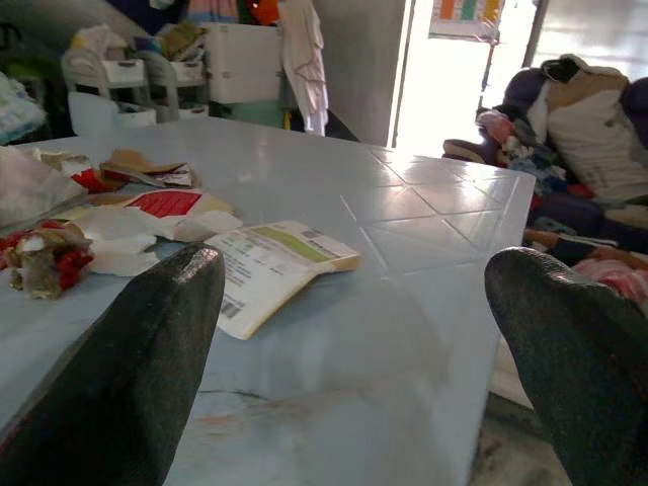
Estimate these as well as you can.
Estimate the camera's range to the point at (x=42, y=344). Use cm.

Seen from the camera, the point at (x=42, y=344) lies at a depth of 26.5 cm.

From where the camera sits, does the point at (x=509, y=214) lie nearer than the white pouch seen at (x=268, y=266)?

no

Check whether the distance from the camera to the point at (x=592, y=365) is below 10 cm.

yes

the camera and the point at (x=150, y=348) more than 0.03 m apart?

yes

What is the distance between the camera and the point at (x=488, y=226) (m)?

Measured from the camera, the point at (x=488, y=226) is 0.498 m away.

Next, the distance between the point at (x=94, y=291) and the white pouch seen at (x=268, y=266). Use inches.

The real-world distance between the point at (x=94, y=291) and the white pouch seen at (x=268, y=266) is approximately 5.4 in.

